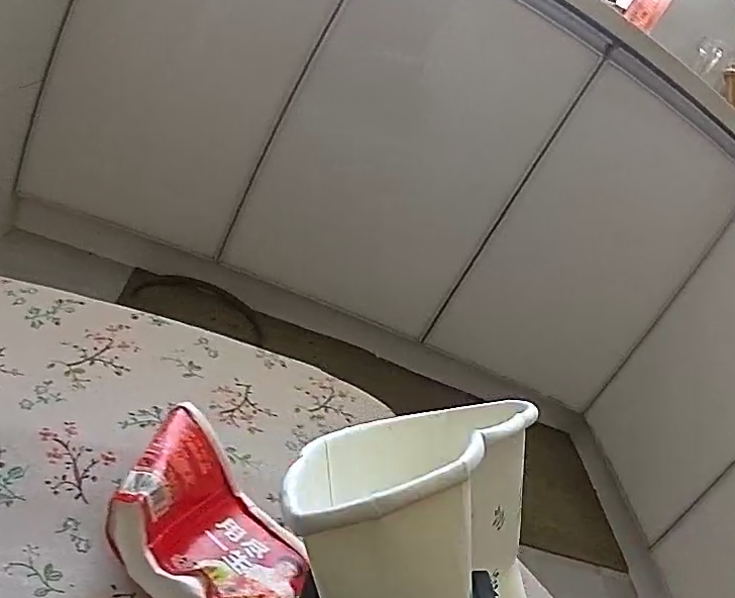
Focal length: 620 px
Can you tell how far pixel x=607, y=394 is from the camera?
~122.5 centimeters.
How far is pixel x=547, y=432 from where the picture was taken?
~128.1 centimeters.
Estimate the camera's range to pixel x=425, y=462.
~11.4 centimeters.
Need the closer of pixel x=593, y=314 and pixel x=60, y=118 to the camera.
Pixel x=60, y=118.
